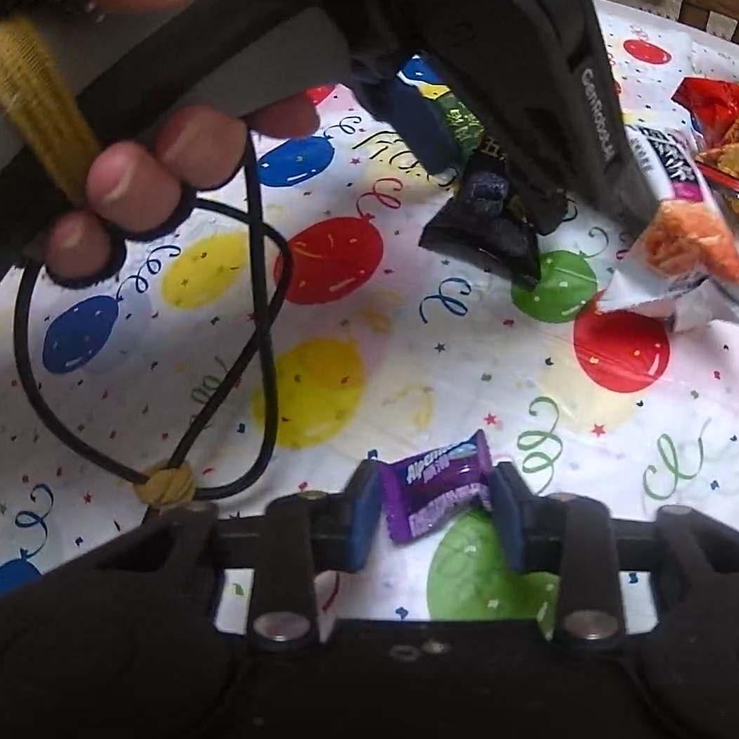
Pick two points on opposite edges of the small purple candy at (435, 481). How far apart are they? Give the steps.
Actual size ≈ 2.0 cm
Edges: (425, 452), (447, 516)
Size in pixels = sqrt((447 - 425)^2 + (516 - 452)^2) = 68 px
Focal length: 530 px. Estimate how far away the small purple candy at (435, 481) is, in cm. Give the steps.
Depth = focal length * actual size / size in pixels = 530 * 2.0 / 68 = 15.6 cm
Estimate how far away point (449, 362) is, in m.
0.190
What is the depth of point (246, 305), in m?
0.203
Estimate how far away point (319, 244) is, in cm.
22.1
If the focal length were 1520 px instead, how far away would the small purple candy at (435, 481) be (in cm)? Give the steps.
Depth = focal length * actual size / size in pixels = 1520 * 2.0 / 68 = 44.7 cm
